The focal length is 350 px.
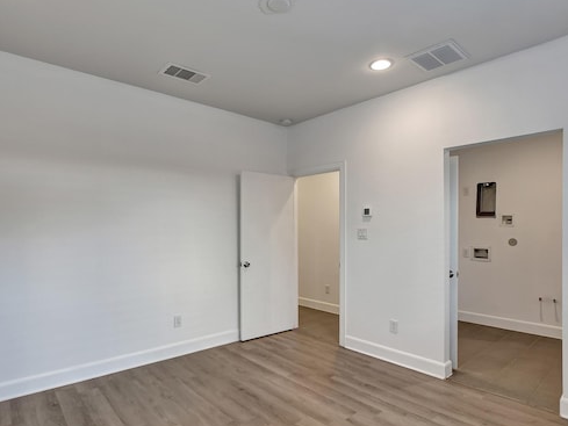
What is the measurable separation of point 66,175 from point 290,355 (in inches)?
108

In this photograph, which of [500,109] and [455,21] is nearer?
[455,21]

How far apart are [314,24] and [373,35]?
454mm

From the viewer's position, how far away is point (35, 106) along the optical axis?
2.91m

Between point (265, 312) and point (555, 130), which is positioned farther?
point (265, 312)

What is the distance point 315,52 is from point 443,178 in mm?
1565

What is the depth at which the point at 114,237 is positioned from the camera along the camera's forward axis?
325 cm

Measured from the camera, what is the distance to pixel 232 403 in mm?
2647

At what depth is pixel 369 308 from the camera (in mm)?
3707

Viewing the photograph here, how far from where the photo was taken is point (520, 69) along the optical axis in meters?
2.79

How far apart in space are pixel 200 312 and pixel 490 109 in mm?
3376

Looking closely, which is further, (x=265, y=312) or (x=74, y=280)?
(x=265, y=312)

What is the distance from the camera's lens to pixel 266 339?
4.18 m

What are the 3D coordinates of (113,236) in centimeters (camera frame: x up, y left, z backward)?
(-22, 159, -324)

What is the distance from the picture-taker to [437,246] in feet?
10.5

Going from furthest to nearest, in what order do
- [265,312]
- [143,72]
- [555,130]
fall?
[265,312]
[143,72]
[555,130]

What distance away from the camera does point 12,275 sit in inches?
107

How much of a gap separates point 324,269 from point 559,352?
3.06 meters

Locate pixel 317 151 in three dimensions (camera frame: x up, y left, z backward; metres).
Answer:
(0.75, -0.41, -4.37)

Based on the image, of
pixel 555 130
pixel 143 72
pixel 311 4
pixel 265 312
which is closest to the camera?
pixel 311 4

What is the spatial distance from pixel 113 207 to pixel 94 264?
54cm

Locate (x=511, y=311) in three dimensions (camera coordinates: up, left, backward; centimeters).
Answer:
(-128, -292, -453)

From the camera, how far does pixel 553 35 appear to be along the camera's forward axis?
258 cm
